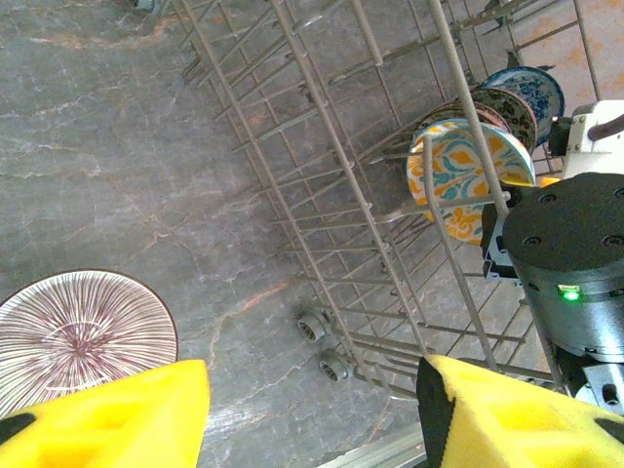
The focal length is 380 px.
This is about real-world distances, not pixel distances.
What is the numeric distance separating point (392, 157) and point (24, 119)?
381mm

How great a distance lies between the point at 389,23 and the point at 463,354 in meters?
0.48

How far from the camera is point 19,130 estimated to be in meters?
0.27

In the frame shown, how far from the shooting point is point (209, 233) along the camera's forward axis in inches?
13.65

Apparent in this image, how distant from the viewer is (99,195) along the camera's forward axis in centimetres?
29.7

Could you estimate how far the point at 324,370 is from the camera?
0.41 m

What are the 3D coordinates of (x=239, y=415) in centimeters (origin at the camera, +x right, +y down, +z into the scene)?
(-6.2, 16.6, 35.0)

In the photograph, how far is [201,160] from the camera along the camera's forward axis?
0.35m

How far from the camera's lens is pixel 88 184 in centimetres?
29.3

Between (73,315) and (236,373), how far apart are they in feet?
0.48

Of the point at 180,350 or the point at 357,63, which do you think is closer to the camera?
the point at 180,350

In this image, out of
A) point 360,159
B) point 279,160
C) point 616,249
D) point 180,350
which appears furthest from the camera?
point 360,159

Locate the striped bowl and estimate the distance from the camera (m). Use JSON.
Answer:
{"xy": [78, 331], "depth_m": 0.270}

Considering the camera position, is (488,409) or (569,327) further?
(569,327)

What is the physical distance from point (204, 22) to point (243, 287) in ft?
0.82

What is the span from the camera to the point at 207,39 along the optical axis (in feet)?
1.18

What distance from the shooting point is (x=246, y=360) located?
0.36 m

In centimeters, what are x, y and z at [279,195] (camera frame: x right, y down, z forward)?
(-2.7, -3.9, 37.5)
